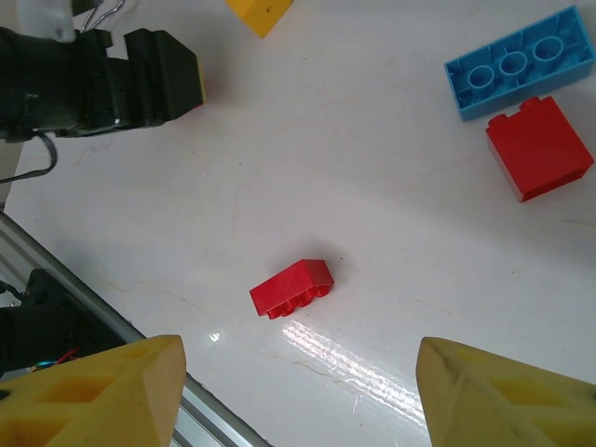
If the camera had to dodge the long blue brick @ x=519, y=63, which way should it dodge, right or left?
Answer:
Left
If a banner gradually covered the image from the bottom up, which of the long blue brick @ x=519, y=63 or the smaller red brick @ x=291, y=288 would be hidden first?
Answer:
The smaller red brick
Drawing a vertical line through the smaller red brick @ x=291, y=288, how many of the long blue brick @ x=519, y=63 and the smaller red brick @ x=291, y=288 lie strictly to its left in the picture: none or one?
Answer:
None
